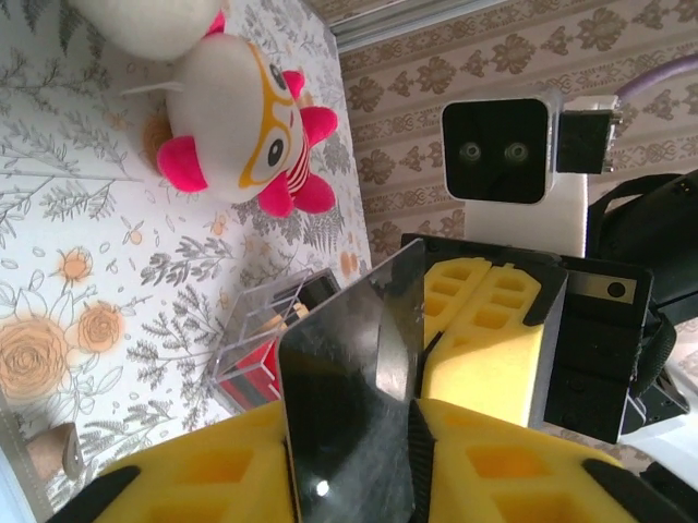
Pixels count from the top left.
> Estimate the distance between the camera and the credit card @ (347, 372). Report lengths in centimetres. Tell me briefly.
I'd estimate 8.1 cm.
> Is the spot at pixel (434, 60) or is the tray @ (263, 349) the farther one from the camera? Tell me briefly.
The spot at pixel (434, 60) sits farther back.
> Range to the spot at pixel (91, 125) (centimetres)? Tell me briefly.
Roughly 25.9 cm.
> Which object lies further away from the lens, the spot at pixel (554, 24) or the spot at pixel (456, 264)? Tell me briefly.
The spot at pixel (554, 24) is further.
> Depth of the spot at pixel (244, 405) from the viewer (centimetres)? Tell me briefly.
Somewhere near 34.7 cm.
